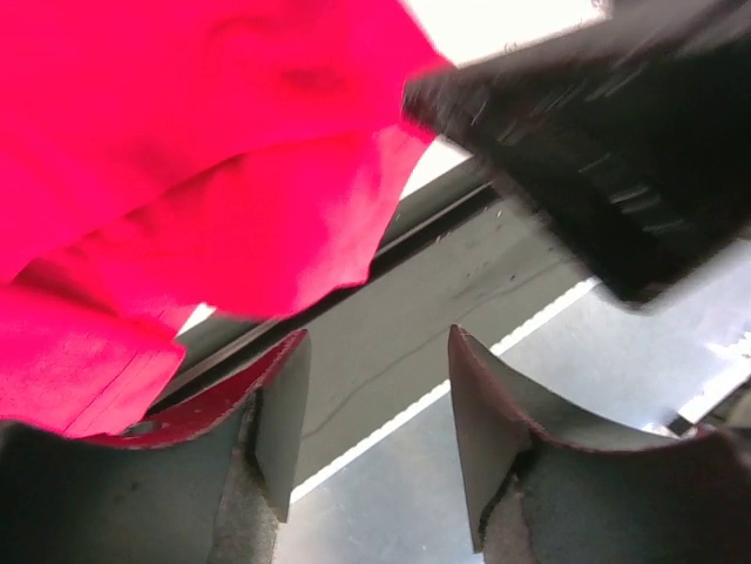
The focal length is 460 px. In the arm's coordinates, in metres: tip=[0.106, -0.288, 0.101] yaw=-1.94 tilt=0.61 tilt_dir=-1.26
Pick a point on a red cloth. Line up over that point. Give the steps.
Red cloth: pixel (217, 152)
Where the gripper would land: (315, 272)
Gap right in the picture ≈ -0.030 m
Gap up in the picture ≈ 0.052 m
Picture right, in the arm's axes = (cos(yaw), sin(yaw)) = (cos(-1.94), sin(-1.94)) = (-0.361, -0.933)
Picture up, in the arm's axes = (-sin(yaw), cos(yaw)) = (0.933, -0.361)
Move = gap right × picture right + gap up × picture up = -0.030 × (-0.361, -0.933) + 0.052 × (0.933, -0.361) = (0.059, 0.009) m
Target = tip + move = (0.106, -0.288) + (0.059, 0.009) = (0.165, -0.279) m
Distance to move = √(0.059² + 0.009²) = 0.060 m
Lined up before the move (within 0.02 m)? 0.060 ≥ 0.02, so no
